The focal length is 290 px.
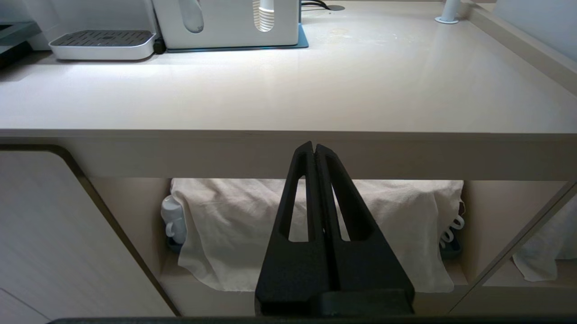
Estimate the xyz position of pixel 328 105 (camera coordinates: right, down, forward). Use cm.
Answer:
(6.3, -9.2, 45.1)

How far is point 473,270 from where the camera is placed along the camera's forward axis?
2.434 ft

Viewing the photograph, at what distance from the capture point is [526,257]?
785 mm

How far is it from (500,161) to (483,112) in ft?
0.25

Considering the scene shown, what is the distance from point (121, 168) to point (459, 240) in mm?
811

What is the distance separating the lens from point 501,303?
0.83 meters

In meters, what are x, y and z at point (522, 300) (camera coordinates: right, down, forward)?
(0.656, 0.377, 0.818)

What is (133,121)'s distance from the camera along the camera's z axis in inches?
16.56

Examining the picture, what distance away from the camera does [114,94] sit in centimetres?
48.0

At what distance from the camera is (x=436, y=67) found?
55.5 centimetres

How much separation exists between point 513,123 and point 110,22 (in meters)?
0.76

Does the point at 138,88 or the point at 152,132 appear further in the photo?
the point at 138,88

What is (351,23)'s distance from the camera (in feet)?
2.44

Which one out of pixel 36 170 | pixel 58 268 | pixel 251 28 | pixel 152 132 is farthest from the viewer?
pixel 58 268

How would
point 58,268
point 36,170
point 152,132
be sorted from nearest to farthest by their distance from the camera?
point 152,132, point 36,170, point 58,268

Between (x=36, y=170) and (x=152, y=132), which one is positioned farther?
(x=36, y=170)

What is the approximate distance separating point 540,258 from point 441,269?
0.885 feet

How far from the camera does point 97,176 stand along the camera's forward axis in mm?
490

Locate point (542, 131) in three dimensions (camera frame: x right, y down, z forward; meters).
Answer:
(0.351, -0.047, 0.404)

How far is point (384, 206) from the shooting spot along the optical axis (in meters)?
0.71

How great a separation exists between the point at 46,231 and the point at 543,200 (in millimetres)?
945

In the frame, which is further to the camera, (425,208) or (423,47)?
(425,208)

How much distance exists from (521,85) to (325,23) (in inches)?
17.86
